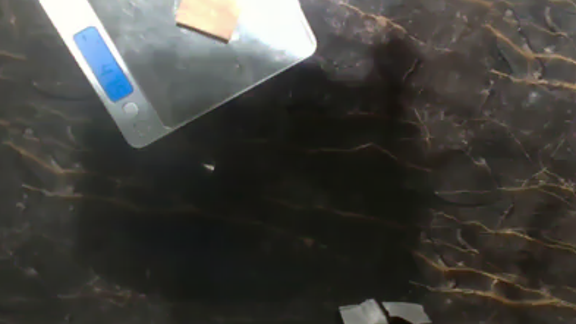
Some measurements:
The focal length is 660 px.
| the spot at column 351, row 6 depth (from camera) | 39.4 centimetres. |
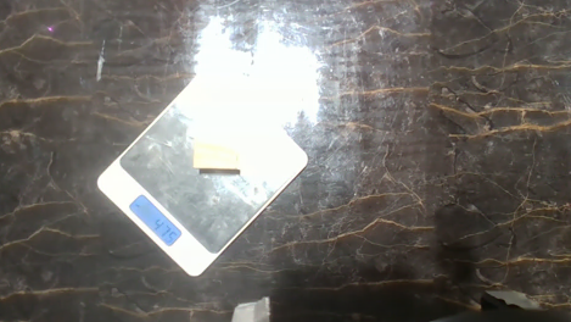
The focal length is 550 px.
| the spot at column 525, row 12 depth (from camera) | 42.5 centimetres. |
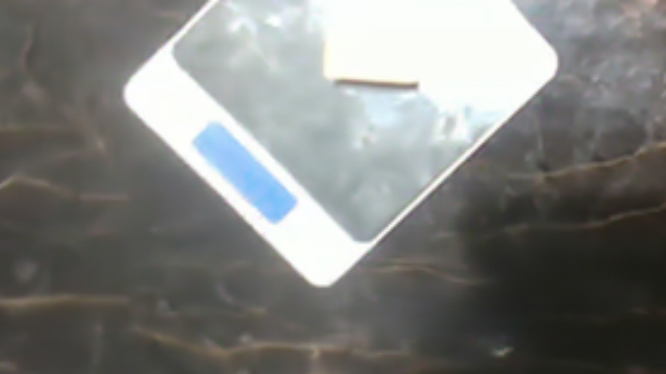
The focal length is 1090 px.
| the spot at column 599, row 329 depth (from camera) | 41.8 centimetres. |
